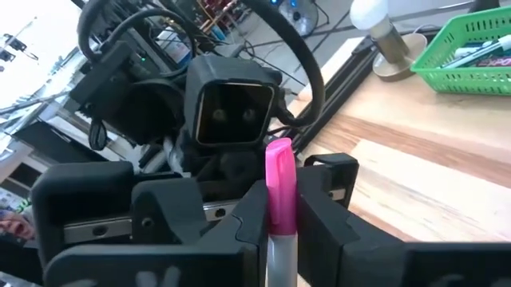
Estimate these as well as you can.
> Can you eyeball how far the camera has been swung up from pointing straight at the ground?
62 deg
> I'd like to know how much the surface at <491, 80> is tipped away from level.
86 deg
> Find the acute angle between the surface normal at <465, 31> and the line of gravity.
69 deg
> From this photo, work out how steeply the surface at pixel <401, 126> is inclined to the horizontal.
0 deg
